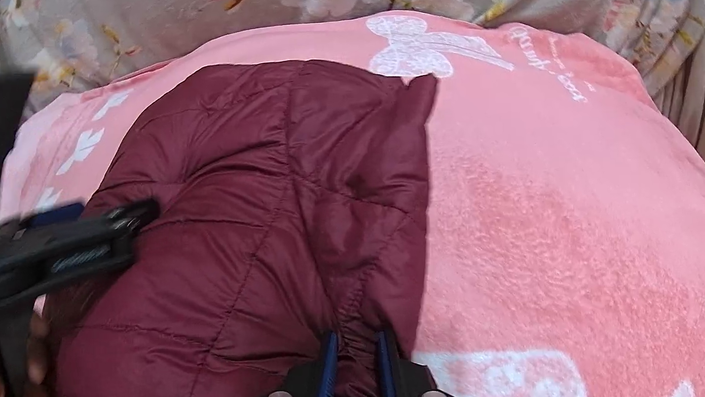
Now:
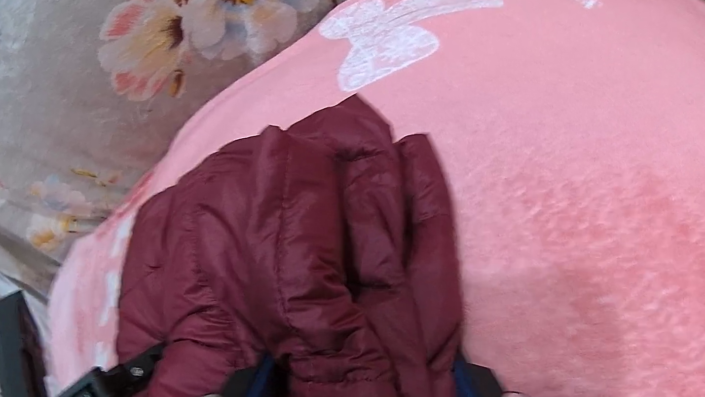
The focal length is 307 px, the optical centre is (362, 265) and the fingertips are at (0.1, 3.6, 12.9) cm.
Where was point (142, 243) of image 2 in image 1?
[200, 89]
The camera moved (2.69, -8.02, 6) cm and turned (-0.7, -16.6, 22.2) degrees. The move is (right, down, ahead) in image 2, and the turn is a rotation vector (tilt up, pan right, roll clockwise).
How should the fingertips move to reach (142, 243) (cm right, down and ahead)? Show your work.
Match in image 1: (200, 89)
Lens distortion: too large to triangulate
Depth ≈ 16.9 cm
Right of the camera ≈ -15.0 cm
Down from the camera ≈ -1.5 cm
From the fingertips = (right, down, depth) - fingertips = (-15.0, -1.5, 16.9) - (0.1, 3.6, 12.9) = (-15.1, -5.1, 4.0) cm
If I closed now, would that point be between the fingertips? no
